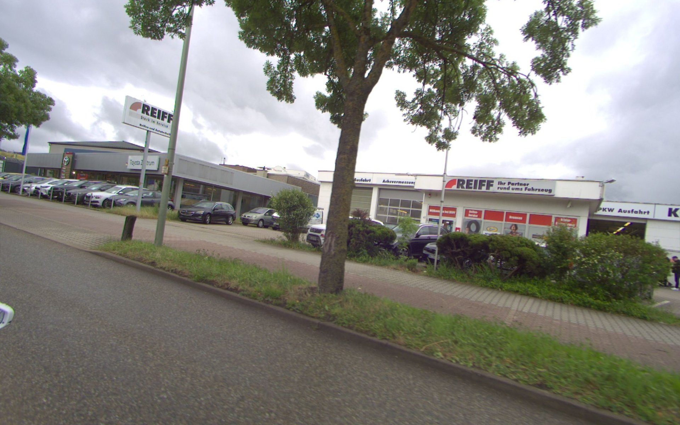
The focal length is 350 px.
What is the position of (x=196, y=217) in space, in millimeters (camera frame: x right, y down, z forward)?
(-8826, -239, 21263)

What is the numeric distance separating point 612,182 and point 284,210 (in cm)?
1559

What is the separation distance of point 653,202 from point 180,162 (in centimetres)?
3105

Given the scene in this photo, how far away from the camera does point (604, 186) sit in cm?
1737

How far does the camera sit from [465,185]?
20754 millimetres

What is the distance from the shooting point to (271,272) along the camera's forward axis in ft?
24.3

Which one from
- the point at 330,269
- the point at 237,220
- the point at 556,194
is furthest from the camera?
the point at 237,220

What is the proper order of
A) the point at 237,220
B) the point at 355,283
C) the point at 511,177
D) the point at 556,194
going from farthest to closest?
1. the point at 237,220
2. the point at 511,177
3. the point at 556,194
4. the point at 355,283

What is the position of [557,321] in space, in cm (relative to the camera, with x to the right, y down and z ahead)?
(422, 187, 682)

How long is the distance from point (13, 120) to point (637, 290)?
23722 millimetres

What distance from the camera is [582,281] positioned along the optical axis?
9947 mm

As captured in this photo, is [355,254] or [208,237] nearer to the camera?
[355,254]

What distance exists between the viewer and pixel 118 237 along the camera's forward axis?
1058 centimetres

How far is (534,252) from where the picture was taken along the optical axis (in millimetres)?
9893

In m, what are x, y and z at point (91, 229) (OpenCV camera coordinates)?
(-8.34, 0.24, 11.66)

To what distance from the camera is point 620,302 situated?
855cm

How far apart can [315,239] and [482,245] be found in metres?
6.80

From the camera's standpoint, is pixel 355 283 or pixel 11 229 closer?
pixel 355 283

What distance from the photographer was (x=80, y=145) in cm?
7775

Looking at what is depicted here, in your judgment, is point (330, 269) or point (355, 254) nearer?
point (330, 269)

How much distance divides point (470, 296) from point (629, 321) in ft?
11.0

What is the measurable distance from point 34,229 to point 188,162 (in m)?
16.3

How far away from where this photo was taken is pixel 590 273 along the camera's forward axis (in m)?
9.15
